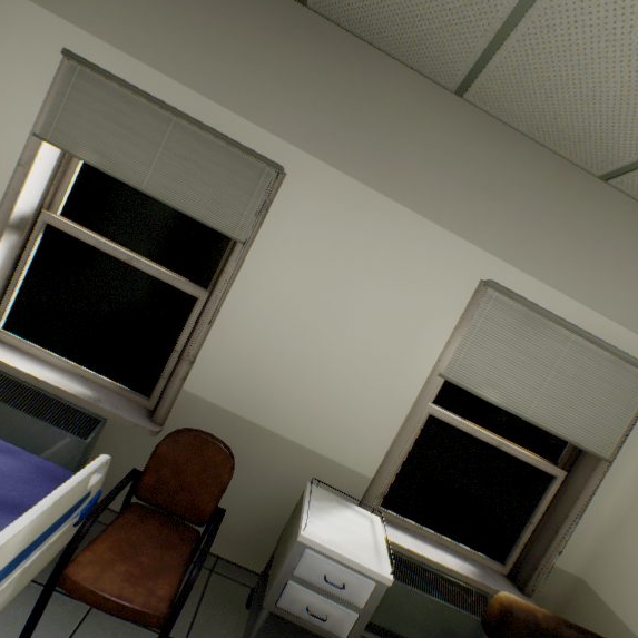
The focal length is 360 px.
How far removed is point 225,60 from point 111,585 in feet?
8.70

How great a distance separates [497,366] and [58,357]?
109 inches

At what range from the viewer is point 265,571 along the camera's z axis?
213 cm

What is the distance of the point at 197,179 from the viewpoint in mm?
2082

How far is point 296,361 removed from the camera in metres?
2.21

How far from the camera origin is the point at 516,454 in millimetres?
2386

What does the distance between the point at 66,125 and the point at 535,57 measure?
2.42 meters

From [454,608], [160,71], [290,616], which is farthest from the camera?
[454,608]

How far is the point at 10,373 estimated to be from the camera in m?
2.19

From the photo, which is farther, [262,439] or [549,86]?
[262,439]

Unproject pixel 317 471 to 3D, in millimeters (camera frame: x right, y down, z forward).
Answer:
(-5, 983, 2263)

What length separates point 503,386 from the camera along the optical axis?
86.5 inches

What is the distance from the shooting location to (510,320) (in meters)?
2.17

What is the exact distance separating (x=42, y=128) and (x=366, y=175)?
1.83 m

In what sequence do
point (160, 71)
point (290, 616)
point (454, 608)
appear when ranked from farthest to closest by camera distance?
point (454, 608)
point (160, 71)
point (290, 616)

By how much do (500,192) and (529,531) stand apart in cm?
231

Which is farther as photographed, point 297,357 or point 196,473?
point 297,357

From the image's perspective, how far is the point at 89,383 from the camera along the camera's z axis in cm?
229

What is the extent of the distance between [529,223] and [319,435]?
6.08 ft

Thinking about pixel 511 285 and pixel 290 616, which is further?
pixel 511 285

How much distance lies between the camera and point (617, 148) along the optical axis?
1.85m

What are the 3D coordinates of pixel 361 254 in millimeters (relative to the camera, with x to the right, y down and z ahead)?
(259, -389, 2166)

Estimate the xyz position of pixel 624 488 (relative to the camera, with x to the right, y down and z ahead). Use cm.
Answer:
(204, 113, 230)
